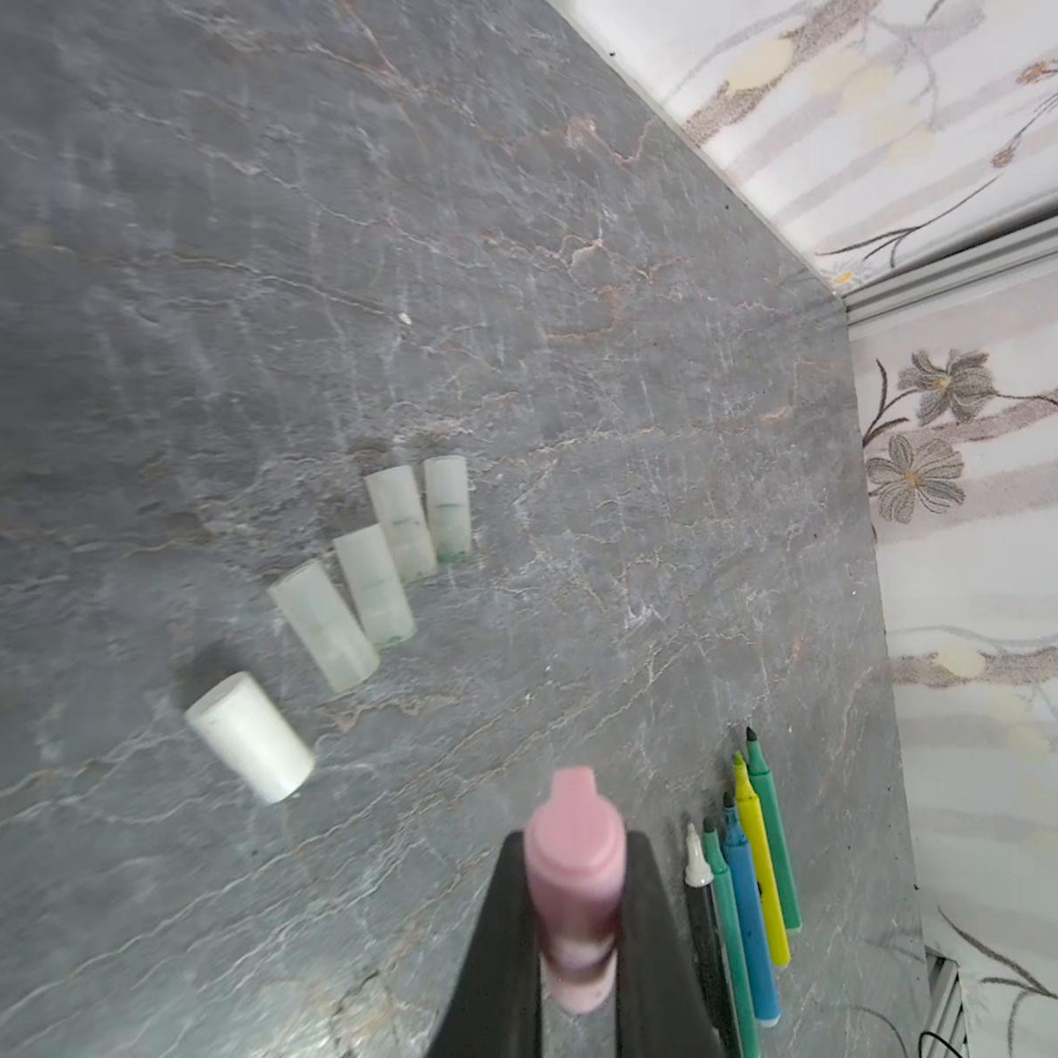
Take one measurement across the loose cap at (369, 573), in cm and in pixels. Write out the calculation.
True size ≈ 3.4 cm
Opposite edges: (354, 532), (395, 641)
Size in the image = sqrt((395 - 354)^2 + (641 - 532)^2) = 116 px
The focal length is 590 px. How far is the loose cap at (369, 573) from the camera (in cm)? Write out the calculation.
Depth = focal length * true size / size in the image = 590 * 3.4 / 116 = 17.3 cm
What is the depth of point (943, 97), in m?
0.472
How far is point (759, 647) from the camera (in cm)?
40.6
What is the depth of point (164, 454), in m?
0.156
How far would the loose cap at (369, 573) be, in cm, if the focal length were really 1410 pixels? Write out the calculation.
Depth = focal length * true size / size in the image = 1410 * 3.4 / 116 = 41.3 cm
